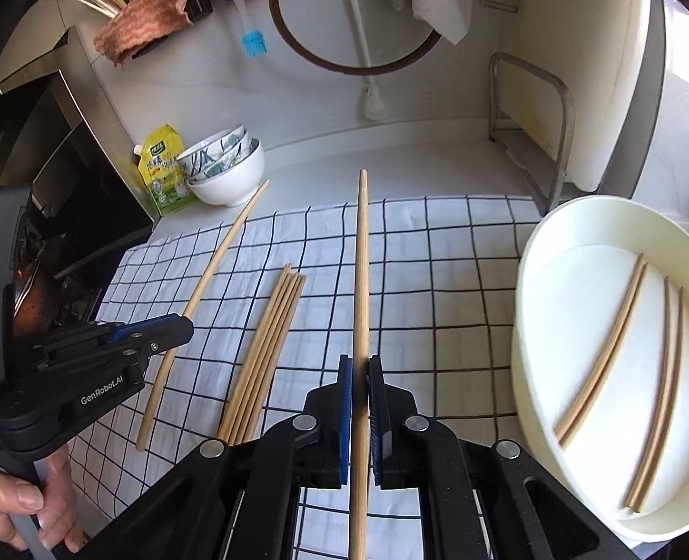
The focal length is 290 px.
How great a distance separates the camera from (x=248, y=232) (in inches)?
14.71

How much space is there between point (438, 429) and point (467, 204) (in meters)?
0.27

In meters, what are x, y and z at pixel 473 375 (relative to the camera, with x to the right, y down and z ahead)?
(0.101, 0.074, 0.205)

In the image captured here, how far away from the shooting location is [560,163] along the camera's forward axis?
0.746 ft

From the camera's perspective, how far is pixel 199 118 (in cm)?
42.2

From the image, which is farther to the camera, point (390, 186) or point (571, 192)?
point (390, 186)

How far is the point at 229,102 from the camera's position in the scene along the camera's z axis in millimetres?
405

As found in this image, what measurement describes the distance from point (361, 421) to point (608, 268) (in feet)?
0.90

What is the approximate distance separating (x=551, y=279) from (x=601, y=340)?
0.07 metres

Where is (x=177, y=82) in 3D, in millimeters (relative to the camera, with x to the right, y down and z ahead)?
(-293, -349, 360)

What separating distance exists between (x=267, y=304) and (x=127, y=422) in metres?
0.24

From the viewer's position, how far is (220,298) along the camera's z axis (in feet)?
1.07

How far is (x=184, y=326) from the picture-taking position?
0.17 meters

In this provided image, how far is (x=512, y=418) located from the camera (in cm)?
17.4

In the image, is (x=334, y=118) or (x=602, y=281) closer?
(x=602, y=281)

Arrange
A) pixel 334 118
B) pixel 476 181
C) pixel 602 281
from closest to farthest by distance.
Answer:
pixel 602 281, pixel 476 181, pixel 334 118

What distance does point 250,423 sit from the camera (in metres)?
0.22

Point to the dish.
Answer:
(537,270)
